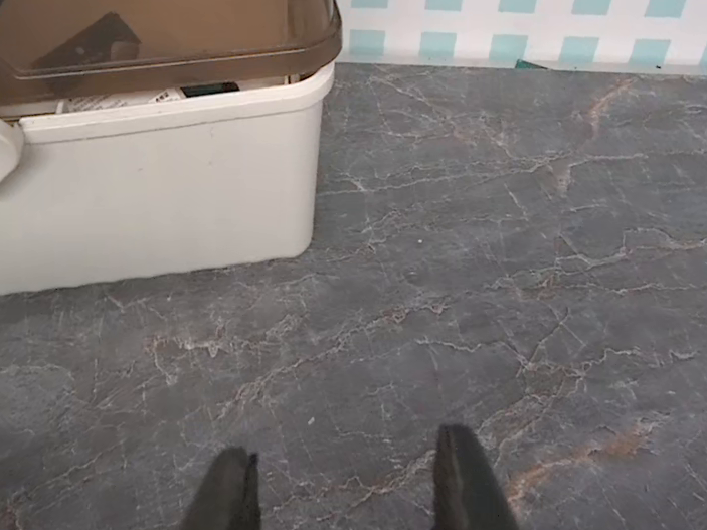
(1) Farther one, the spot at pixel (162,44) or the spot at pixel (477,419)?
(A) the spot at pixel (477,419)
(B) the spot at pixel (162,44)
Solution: A
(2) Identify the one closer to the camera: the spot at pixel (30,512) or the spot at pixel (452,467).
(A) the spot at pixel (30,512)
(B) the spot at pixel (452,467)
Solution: B
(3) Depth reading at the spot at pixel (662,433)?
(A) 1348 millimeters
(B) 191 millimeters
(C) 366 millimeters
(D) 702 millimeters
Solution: C
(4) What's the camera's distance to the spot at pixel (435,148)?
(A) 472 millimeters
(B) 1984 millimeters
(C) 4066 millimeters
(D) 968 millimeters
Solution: A
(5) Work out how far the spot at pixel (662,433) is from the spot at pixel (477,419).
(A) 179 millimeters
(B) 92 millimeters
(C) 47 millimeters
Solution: B
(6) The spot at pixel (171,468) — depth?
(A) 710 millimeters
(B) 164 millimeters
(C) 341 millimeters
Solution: C
